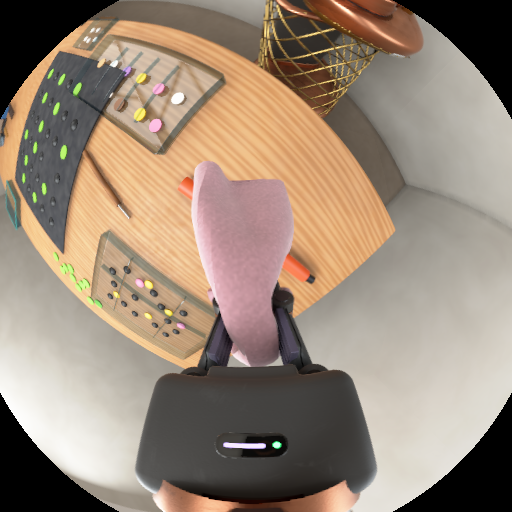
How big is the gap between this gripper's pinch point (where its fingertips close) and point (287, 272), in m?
0.432

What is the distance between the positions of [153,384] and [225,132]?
2362 millimetres

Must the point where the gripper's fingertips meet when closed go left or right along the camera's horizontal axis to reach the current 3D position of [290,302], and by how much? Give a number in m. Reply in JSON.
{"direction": "right", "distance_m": 0.021}

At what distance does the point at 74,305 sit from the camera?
3.967 feet

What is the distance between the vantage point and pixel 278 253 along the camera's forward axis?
0.096 meters

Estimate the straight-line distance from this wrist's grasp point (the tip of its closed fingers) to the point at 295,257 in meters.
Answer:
0.412

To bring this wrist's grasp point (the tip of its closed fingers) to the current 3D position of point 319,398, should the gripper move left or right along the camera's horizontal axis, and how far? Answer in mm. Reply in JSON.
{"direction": "right", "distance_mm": 21}

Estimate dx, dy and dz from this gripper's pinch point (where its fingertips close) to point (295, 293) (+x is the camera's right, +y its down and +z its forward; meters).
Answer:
(0.141, 0.112, 0.462)

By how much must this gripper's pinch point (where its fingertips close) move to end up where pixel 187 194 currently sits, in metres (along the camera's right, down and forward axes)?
(-0.167, -0.172, 0.255)

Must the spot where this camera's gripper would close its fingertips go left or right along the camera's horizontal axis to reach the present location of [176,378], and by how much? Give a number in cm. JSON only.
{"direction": "left", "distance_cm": 2.5}

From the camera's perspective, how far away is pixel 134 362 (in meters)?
1.426

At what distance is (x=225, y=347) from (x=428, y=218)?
1357 millimetres

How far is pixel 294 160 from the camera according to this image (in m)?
0.393

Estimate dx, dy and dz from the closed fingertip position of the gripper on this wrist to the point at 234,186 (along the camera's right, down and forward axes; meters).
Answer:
(-0.016, -0.079, 0.003)

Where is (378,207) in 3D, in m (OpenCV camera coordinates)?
(0.390, -0.155, 0.448)

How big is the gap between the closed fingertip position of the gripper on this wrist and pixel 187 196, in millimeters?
355

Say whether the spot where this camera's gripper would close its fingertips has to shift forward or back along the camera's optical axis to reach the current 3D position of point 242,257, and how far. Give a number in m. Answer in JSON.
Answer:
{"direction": "back", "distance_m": 0.050}

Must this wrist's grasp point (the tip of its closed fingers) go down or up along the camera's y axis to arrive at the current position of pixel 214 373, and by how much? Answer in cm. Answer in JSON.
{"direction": "down", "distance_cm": 2.1}

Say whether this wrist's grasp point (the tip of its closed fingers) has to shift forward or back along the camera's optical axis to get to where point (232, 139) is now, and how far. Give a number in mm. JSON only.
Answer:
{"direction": "forward", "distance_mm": 231}

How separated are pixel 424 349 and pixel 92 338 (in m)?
2.745
